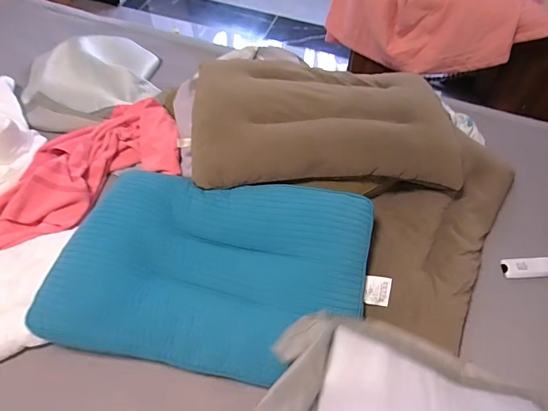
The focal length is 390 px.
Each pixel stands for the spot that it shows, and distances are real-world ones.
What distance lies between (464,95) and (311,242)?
1.688 meters

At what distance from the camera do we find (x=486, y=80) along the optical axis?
1.870 metres

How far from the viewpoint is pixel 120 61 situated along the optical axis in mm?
1315

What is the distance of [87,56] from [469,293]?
131.0 cm

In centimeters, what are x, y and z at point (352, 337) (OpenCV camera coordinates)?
(15.2, 25.6, 75.0)

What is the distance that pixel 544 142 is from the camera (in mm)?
1197

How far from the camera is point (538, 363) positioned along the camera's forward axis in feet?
2.736

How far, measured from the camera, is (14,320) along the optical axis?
86.6cm

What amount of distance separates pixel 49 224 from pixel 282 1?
2036 mm

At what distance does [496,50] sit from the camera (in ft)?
4.499

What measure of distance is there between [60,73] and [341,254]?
1.062m

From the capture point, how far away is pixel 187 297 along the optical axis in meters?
0.801

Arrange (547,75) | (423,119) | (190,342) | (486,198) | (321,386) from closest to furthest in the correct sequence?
1. (321,386)
2. (190,342)
3. (423,119)
4. (486,198)
5. (547,75)

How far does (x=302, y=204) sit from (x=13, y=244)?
67.7 cm

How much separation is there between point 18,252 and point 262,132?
60.9 centimetres

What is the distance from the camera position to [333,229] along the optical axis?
2.739ft

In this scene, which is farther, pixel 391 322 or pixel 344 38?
pixel 344 38

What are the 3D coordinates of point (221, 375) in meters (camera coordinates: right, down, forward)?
(-0.101, 0.334, 0.785)

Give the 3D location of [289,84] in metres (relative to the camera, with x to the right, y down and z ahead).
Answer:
(0.042, -0.300, 0.975)

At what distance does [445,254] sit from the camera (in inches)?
35.07

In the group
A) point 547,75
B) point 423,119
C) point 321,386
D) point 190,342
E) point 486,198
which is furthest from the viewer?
point 547,75

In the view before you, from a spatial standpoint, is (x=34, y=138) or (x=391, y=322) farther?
(x=34, y=138)

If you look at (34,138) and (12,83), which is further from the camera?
(12,83)
